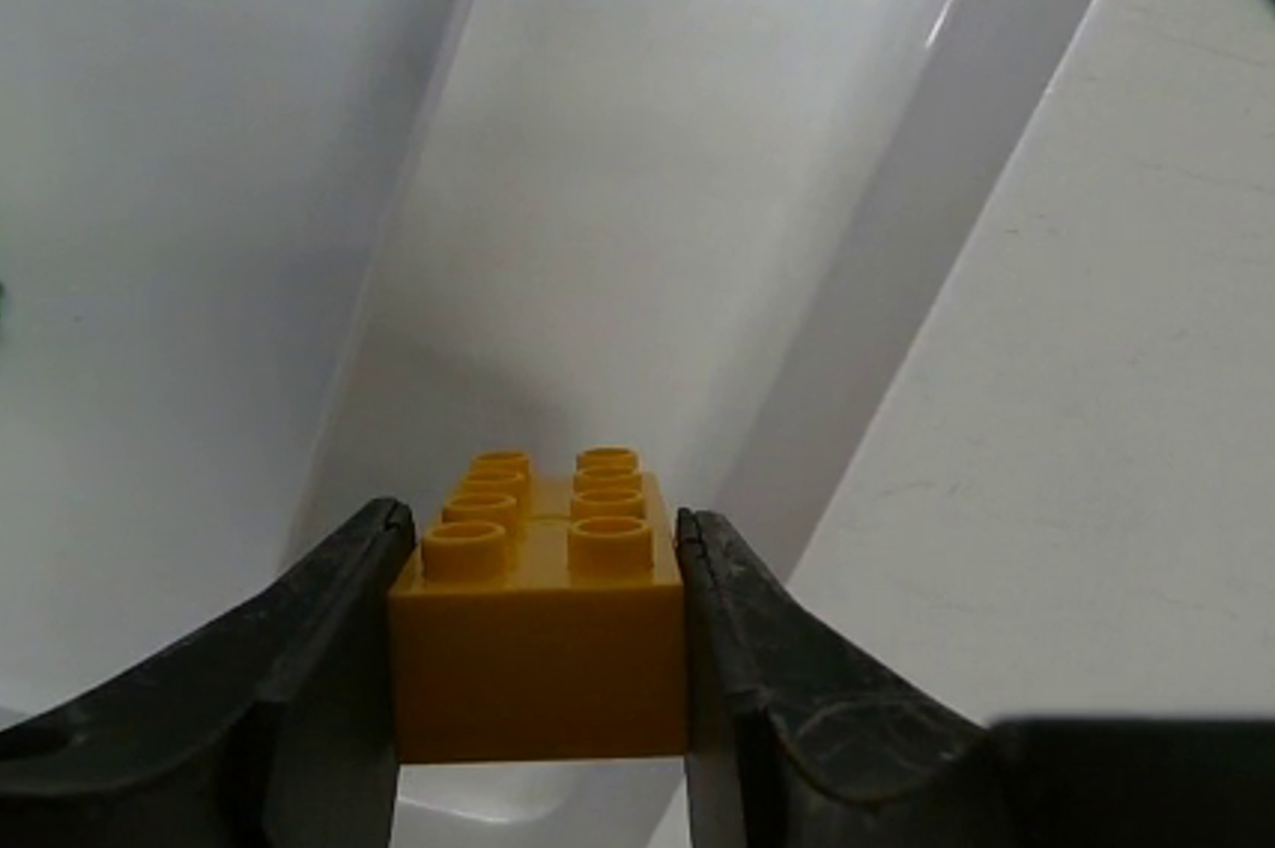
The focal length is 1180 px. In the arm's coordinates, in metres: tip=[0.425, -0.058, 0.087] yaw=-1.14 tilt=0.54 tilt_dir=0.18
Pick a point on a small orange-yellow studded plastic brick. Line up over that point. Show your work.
Small orange-yellow studded plastic brick: at (535, 607)
Where the gripper would land: (547, 534)
Gap right in the image: about -0.004 m
Gap up in the image: about 0.005 m (measured parallel to the ground, though from here the point appears below the landing spot)
Image right, in the arm's axes = (cos(yaw), sin(yaw)) = (cos(-1.14), sin(-1.14)) = (0.418, -0.909)
Image up, in the arm's axes = (-sin(yaw), cos(yaw)) = (0.909, 0.418)
Move = gap right * image right + gap up * image up = -0.004 * (0.418, -0.909) + 0.005 * (0.909, 0.418) = (0.003, 0.006) m
New position = tip + move = (0.425, -0.058) + (0.003, 0.006) = (0.428, -0.052) m
Length of the move = sqrt(0.003^2 + 0.006^2) = 0.007 m
Lined up before moving (within 0.02 m)? 0.007 < 0.02, so yes
